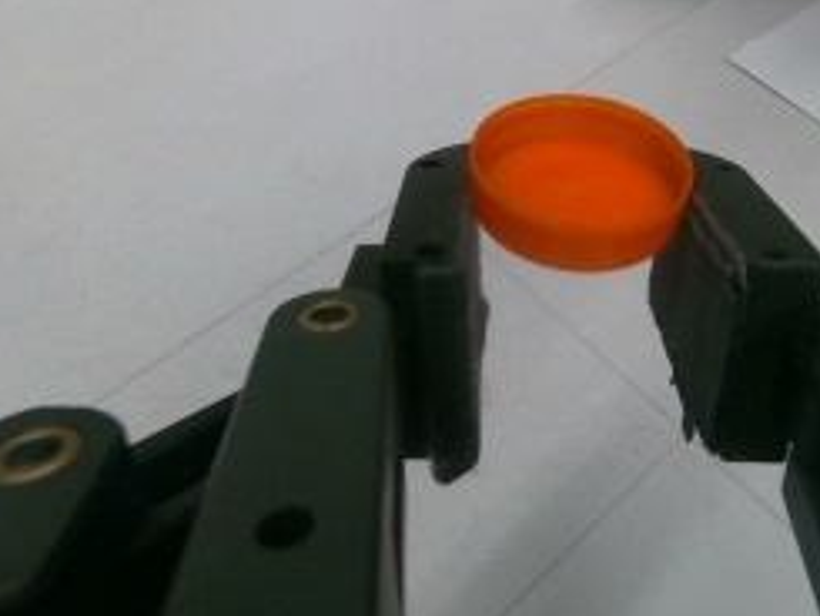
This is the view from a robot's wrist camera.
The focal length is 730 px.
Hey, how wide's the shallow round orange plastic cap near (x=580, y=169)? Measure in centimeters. roughly 3.1 cm
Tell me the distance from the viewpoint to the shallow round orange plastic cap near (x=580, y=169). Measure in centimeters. roughly 10.8 cm
